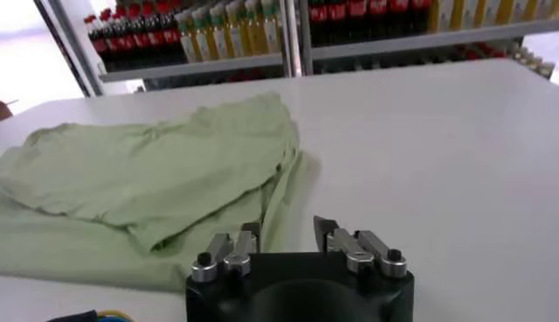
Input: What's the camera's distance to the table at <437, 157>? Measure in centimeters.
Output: 35.9 cm
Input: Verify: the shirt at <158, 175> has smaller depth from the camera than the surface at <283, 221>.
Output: no
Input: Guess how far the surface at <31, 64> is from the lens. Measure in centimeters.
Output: 211.9 cm
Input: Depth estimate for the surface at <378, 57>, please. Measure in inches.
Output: 49.9 in
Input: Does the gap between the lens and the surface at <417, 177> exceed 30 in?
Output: no
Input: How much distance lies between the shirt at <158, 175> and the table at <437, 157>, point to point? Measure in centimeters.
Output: 36.6 cm
